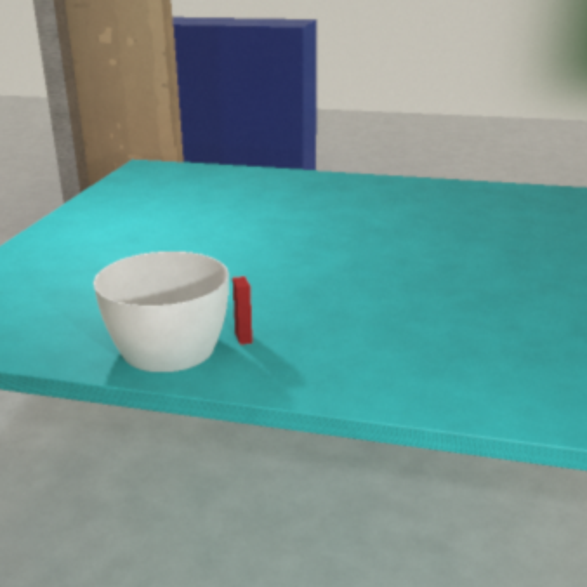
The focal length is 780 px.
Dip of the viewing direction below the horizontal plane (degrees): 25
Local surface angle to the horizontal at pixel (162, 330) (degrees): 81
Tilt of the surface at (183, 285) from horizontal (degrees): 78
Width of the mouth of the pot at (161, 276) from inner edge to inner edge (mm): 179
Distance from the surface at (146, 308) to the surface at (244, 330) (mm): 176
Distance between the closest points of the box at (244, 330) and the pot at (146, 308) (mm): 11
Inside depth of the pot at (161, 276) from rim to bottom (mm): 109
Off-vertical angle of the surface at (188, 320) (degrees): 7
